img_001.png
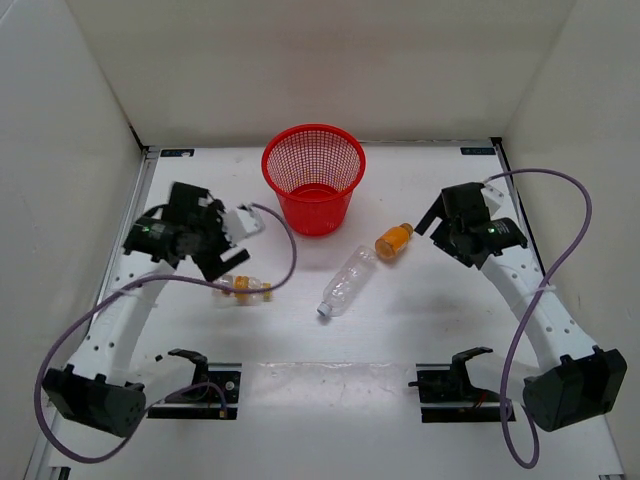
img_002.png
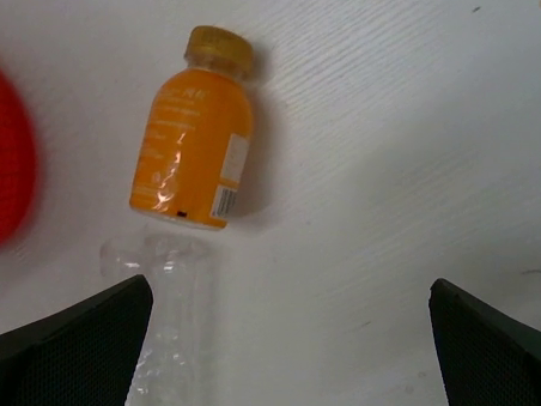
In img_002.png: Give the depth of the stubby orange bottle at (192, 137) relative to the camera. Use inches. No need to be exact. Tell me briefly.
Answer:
The depth is 10 inches.
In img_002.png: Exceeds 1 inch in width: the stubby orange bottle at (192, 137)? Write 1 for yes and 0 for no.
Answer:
1
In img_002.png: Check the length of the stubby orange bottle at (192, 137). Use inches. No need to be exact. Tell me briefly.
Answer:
around 4 inches
